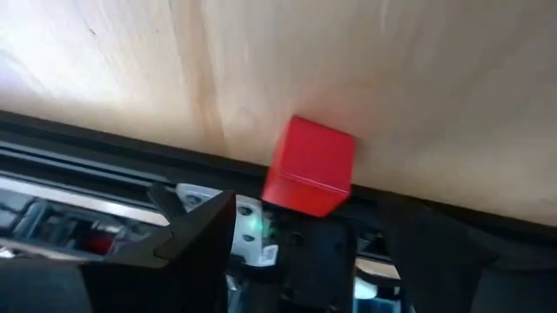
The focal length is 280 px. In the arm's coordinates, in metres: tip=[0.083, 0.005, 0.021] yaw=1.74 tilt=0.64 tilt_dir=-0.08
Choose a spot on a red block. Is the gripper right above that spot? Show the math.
Red block: pixel (310, 170)
Spot straight below the gripper: (309, 192)
Gap right in the picture: about -0.001 m
Gap up in the picture: about 0.007 m
Picture right, in the arm's axes = (cos(yaw), sin(yaw)) = (cos(1.74), sin(1.74)) = (-0.168, 0.986)
Picture up, in the arm's axes = (-sin(yaw), cos(yaw)) = (-0.986, -0.168)
Move = gap right * picture right + gap up * picture up = -0.001 * (-0.168, 0.986) + 0.007 * (-0.986, -0.168) = (-0.007, -0.002) m
New position = tip + move = (0.083, 0.005) + (-0.007, -0.002) = (0.076, 0.003) m
Distance to move = sqrt((-0.007)^2 + (-0.002)^2) = 0.007 m
Lined up (within 0.02 m)? 0.007 < 0.02, so yes
